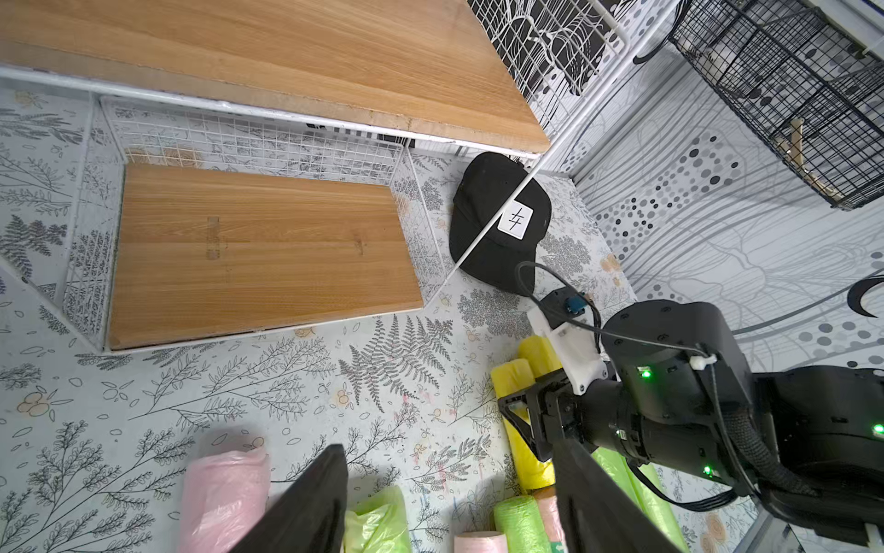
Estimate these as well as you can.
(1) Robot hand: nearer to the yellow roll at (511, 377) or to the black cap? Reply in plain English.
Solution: Pretty sure it's the yellow roll.
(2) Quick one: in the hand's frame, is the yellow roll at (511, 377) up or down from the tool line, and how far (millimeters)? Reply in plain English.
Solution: You'd move 187mm down.
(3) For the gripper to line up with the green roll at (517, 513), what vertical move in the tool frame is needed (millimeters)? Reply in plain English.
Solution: A correction of 247mm down.
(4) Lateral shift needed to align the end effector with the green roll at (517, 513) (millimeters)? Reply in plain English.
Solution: It comes to 69mm to the right.
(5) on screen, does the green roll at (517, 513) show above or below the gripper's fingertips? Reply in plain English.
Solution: The green roll at (517, 513) appears below the gripper's fingertips in the photo.
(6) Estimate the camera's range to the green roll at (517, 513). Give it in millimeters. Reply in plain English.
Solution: Its depth is about 309mm.
